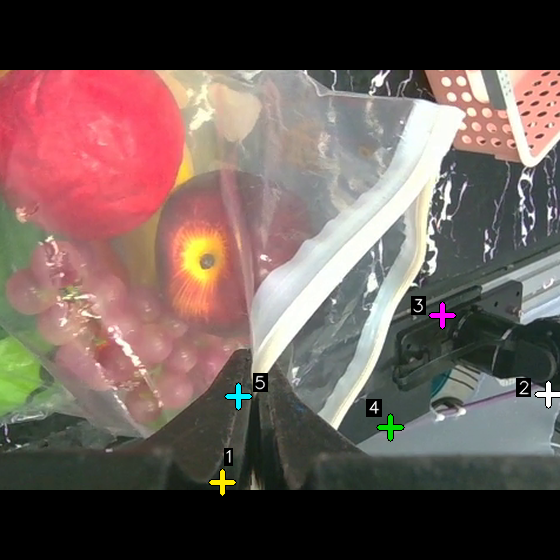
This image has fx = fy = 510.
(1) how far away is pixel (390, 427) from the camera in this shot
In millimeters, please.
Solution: 551 mm
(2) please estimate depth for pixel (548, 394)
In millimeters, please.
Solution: 740 mm
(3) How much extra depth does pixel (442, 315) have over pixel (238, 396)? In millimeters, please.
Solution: 433 mm
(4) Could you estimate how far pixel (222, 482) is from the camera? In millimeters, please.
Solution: 62 mm
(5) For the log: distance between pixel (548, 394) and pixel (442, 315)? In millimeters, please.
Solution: 325 mm
